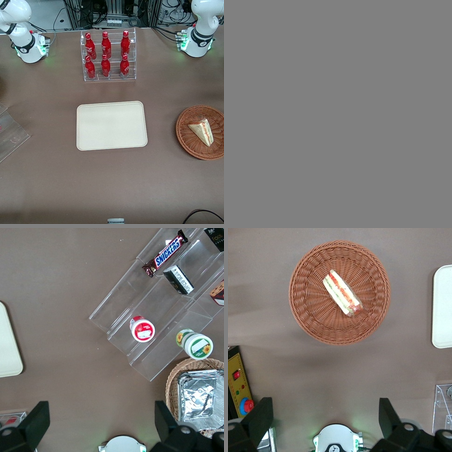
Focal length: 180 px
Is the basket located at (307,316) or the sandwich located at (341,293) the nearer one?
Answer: sandwich
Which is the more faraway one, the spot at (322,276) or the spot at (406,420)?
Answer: spot at (406,420)
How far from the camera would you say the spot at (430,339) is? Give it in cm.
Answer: 61.6
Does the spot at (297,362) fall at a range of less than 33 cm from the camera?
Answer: no
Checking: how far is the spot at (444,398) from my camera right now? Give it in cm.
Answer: 68.2
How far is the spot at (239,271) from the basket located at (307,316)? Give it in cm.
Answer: 24.9
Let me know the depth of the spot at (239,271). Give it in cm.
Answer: 55.7
